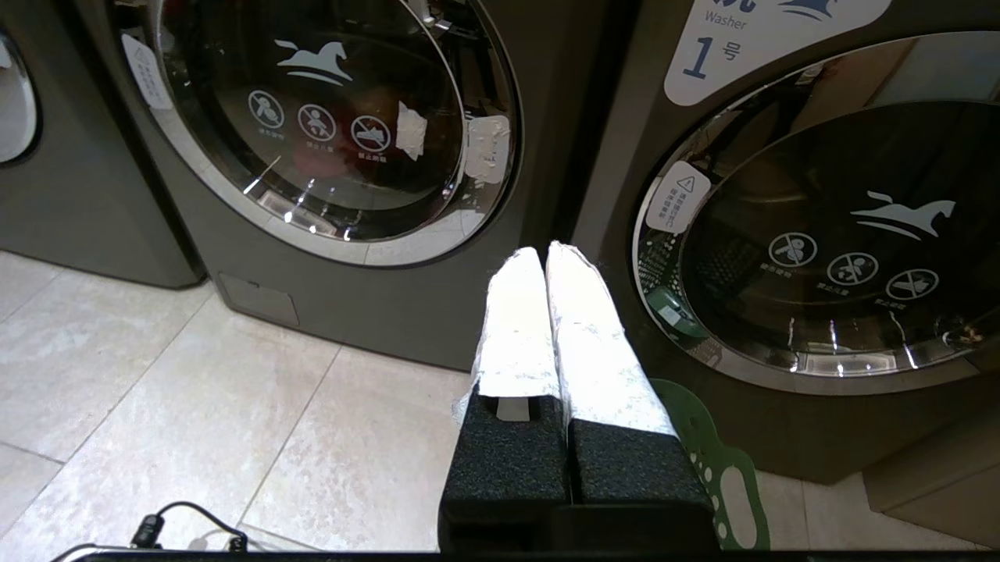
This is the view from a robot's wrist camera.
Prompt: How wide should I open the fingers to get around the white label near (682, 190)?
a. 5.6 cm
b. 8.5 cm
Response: a. 5.6 cm

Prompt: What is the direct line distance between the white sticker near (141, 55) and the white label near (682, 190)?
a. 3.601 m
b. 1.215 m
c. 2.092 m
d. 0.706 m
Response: d. 0.706 m

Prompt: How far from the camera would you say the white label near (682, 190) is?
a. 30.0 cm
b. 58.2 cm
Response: b. 58.2 cm

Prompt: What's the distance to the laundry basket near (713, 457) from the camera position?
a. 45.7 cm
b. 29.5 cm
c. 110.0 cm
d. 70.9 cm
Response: d. 70.9 cm

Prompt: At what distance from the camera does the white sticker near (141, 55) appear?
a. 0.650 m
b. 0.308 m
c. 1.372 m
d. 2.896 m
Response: a. 0.650 m

